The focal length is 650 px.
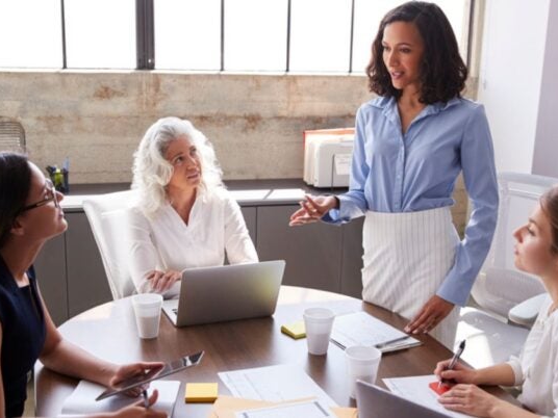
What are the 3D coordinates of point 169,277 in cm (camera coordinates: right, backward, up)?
(-36, -215, -22)

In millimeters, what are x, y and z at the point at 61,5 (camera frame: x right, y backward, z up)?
(-1189, -3580, 1115)

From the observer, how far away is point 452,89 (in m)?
2.01

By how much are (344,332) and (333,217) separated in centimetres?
49

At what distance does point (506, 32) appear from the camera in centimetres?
388

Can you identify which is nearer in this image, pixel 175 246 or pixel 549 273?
pixel 549 273

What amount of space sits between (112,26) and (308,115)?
1.24m

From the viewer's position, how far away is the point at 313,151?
3.70m

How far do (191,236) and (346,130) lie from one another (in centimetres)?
168

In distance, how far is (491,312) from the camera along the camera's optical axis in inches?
106

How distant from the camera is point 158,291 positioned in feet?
6.99

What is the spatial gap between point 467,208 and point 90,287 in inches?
95.6

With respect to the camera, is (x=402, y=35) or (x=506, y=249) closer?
(x=402, y=35)

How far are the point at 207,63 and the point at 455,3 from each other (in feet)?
5.35

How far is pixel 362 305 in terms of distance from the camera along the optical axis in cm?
209

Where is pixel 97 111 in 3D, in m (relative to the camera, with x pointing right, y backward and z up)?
(-1.00, -3.60, 0.54)

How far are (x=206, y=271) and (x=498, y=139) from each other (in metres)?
2.81

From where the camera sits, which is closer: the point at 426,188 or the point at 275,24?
the point at 426,188

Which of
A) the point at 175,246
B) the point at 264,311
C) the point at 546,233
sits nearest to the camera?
the point at 546,233

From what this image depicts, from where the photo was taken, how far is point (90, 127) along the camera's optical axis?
3.61 metres

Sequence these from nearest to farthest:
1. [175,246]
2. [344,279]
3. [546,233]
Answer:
1. [546,233]
2. [175,246]
3. [344,279]

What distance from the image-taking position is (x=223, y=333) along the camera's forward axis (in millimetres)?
1829

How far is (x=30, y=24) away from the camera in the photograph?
358 centimetres
